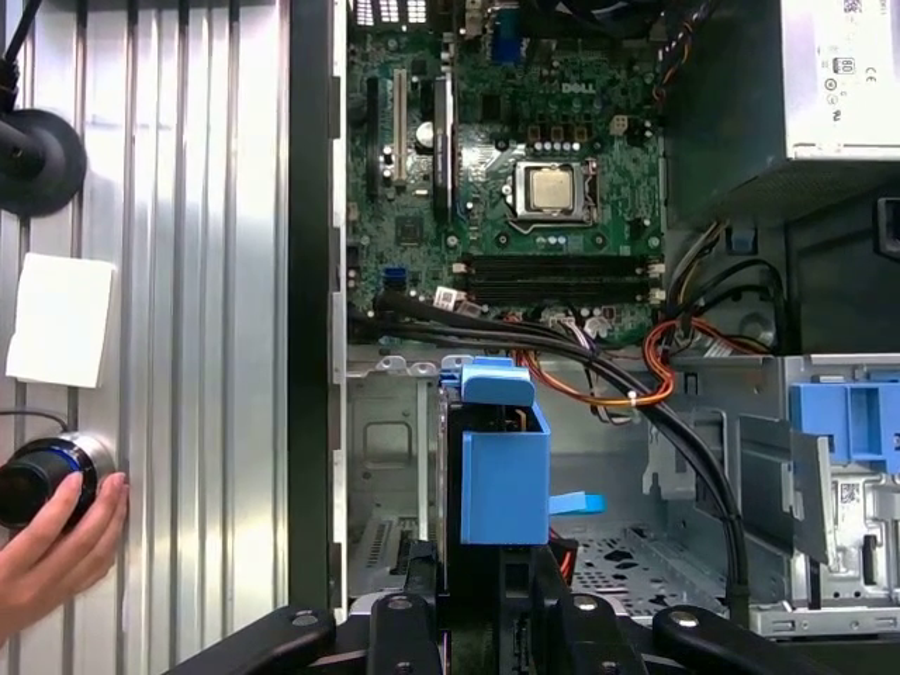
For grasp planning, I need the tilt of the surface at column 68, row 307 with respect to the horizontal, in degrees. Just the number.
2
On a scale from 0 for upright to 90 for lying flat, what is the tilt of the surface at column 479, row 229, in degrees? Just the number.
88
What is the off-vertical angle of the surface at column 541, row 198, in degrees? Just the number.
89
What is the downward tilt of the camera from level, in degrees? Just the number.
87
